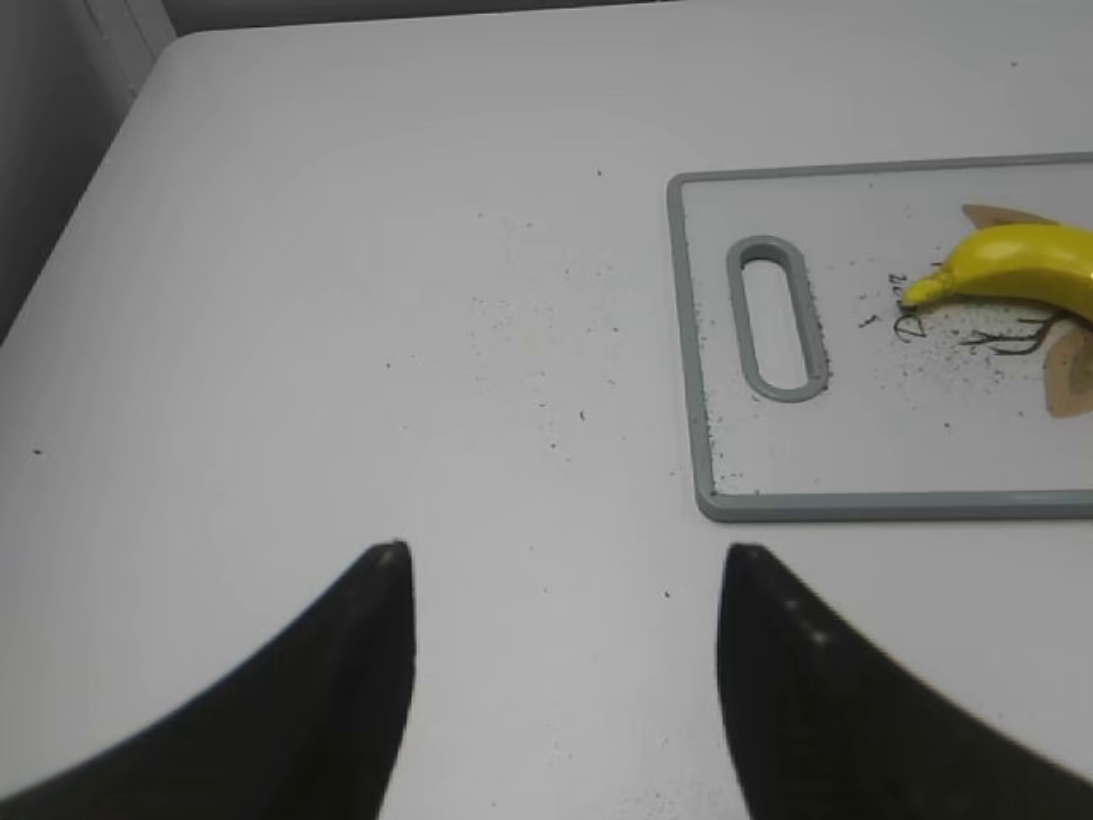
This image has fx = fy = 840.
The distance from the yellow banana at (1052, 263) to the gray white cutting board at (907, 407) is 0.098 m.
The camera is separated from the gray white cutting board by 0.386 m.
